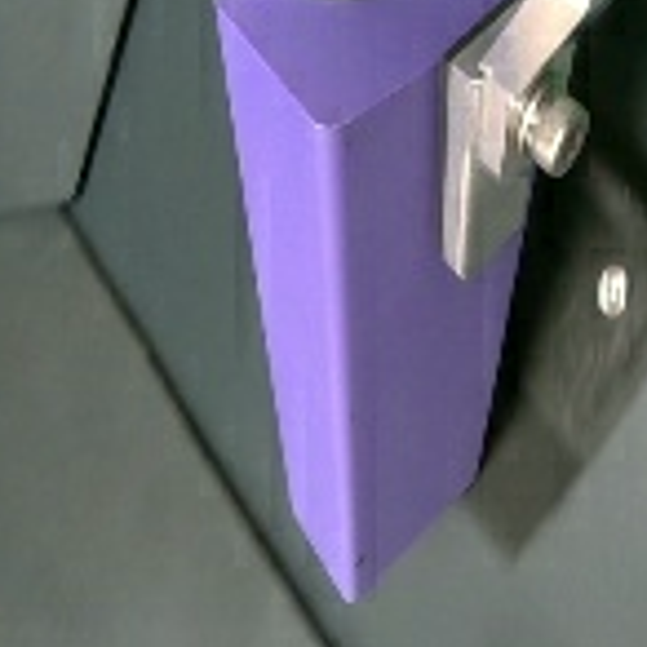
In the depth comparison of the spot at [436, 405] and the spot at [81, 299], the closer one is the spot at [436, 405].
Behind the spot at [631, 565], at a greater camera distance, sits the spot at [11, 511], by 5.5 inches.
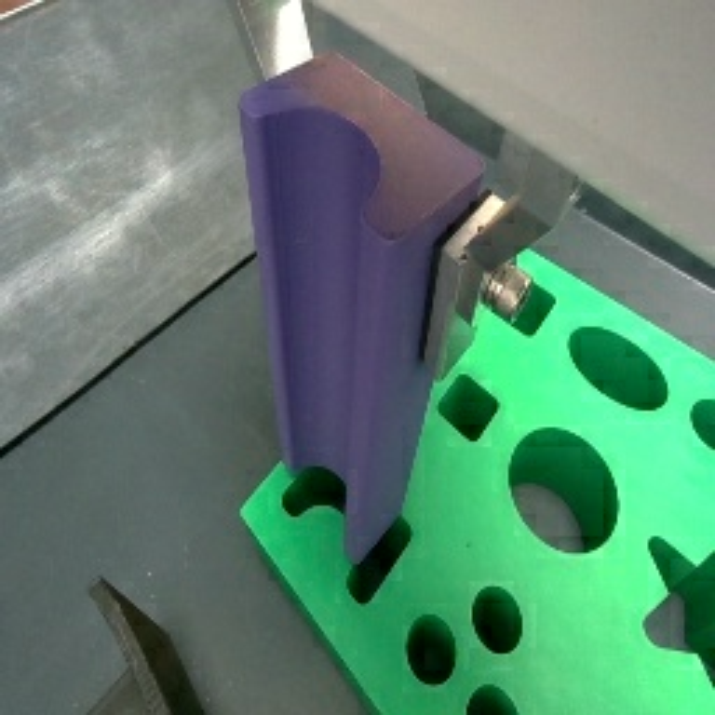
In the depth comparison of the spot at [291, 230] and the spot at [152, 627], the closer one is the spot at [291, 230].
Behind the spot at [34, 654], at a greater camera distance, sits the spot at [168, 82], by 4.8 inches.
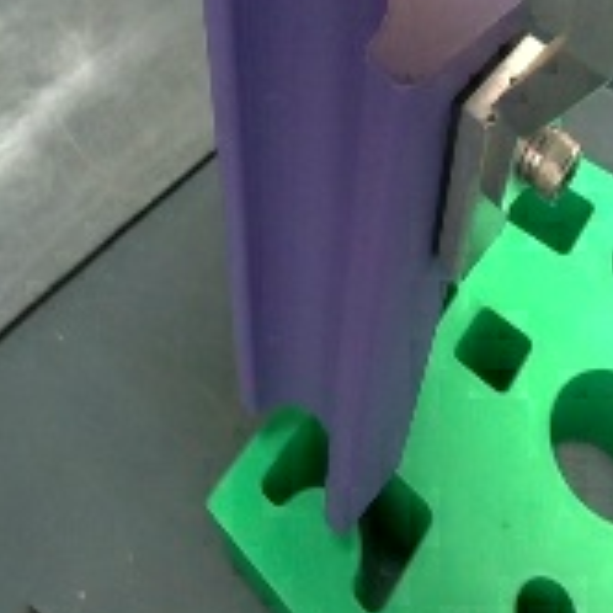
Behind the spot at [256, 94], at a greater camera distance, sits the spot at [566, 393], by 3.9 inches.
